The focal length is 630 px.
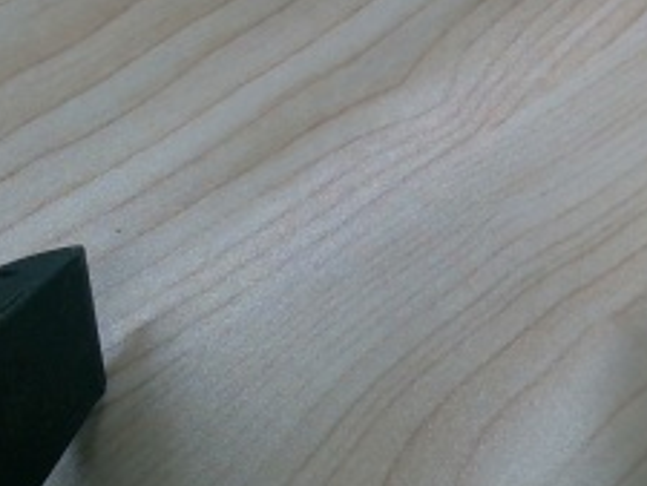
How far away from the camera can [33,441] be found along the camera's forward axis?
0.254 ft

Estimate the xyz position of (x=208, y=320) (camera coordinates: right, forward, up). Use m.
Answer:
(-0.024, 0.132, -0.016)

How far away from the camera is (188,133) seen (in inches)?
5.84

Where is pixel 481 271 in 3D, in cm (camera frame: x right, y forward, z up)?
(3.5, 13.5, -0.6)

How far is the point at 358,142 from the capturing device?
0.144m

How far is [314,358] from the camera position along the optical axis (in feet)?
0.423

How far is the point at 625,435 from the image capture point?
0.391 feet

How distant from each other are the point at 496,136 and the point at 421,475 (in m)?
0.079

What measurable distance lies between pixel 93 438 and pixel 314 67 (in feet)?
0.316

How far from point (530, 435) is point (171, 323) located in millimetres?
77

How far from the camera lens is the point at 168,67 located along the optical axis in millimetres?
157

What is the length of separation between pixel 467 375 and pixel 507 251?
2.9cm

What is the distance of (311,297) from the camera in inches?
5.22

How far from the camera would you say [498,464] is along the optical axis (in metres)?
0.119

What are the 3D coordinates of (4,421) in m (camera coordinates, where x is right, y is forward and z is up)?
(-0.037, 0.073, -0.021)

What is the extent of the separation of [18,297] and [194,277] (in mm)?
60

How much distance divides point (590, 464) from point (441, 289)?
0.149ft

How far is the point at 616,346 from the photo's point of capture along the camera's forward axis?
0.126 m
